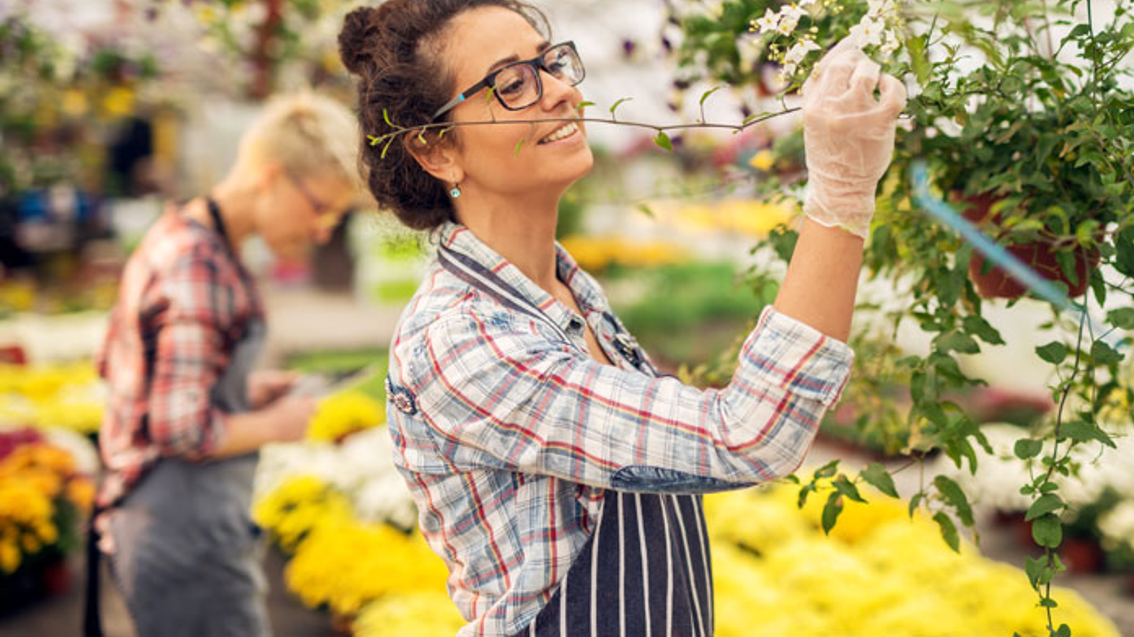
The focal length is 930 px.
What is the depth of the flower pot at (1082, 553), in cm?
363.5
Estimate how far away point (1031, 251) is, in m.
1.078
